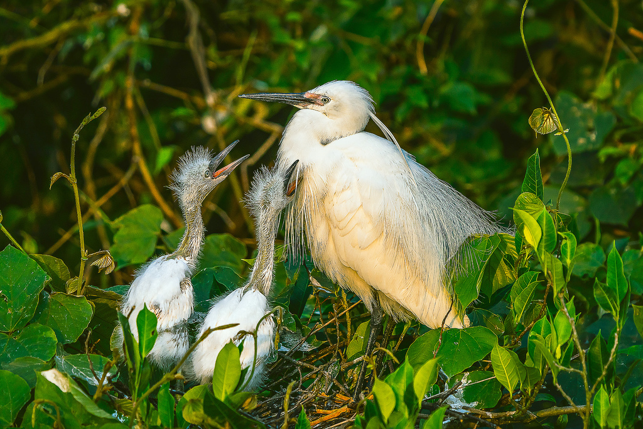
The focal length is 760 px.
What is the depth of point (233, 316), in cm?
74.5
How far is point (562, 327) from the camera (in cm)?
67.1
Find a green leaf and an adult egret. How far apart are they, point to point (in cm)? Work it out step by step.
Green leaf: at (453, 348), depth: about 71.1 cm
Adult egret: at (373, 209), depth: about 83.7 cm
Gap in the image plane: about 14.7 cm
Depth gap = 83.7 - 71.1 = 12.6 cm
Total distance = sqrt(gap in the image plane^2 + depth gap^2) = sqrt(14.7^2 + 12.6^2) = 19.4 cm
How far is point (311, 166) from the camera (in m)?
0.860
